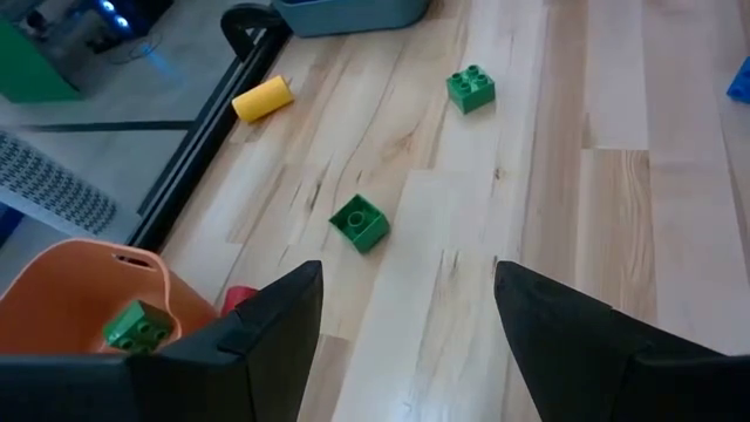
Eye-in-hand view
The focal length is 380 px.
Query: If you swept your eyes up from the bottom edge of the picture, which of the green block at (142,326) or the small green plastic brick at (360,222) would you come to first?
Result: The green block.
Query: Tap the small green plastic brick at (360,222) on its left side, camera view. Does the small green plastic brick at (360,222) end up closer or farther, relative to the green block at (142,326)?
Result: Farther.
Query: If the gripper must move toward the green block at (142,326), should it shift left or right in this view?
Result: Left.
